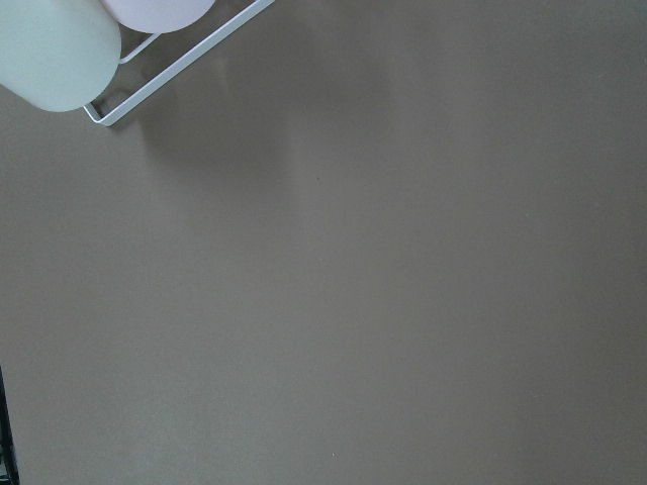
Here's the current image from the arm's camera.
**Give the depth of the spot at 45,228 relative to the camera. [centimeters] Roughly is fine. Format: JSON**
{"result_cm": 38}

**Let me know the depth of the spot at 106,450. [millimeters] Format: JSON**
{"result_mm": 389}

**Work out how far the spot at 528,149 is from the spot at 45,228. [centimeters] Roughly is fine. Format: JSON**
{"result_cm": 38}

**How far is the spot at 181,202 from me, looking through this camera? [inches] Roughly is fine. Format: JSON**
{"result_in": 15}

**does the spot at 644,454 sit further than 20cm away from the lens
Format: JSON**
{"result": true}

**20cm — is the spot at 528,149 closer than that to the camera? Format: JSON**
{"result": false}

